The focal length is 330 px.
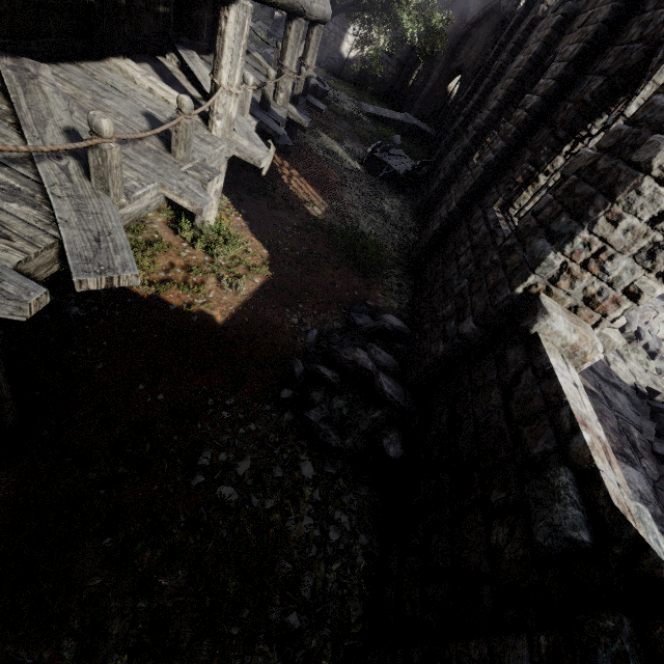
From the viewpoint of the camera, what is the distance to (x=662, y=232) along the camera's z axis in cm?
354

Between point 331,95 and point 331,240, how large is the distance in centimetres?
1714

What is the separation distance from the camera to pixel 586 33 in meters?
6.69

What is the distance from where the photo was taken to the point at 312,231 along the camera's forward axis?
9195mm

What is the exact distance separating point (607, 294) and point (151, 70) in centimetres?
825

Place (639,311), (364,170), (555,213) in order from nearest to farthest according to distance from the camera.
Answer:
(555,213), (639,311), (364,170)

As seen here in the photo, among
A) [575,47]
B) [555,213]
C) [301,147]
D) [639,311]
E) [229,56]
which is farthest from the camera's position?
[301,147]

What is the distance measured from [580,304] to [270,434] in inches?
177

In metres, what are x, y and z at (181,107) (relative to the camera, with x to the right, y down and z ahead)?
(-1.89, -2.81, 4.15)

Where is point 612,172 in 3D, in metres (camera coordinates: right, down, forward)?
(3.16, -1.79, 3.74)

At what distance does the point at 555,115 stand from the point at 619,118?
2.54m

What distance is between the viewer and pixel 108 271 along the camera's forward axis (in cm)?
288

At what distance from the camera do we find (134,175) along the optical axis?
3895mm

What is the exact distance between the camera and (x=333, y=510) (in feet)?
14.8

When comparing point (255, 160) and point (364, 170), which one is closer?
point (255, 160)

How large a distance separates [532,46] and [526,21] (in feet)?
17.6

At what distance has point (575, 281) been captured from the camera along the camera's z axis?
4.05 metres

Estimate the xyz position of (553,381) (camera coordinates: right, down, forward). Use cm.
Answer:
(224, 50, 335)

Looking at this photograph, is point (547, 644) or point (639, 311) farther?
point (639, 311)

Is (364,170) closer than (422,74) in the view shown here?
Yes

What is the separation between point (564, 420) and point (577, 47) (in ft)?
26.7

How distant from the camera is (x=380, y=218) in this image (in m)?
11.9

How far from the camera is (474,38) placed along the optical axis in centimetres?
2261
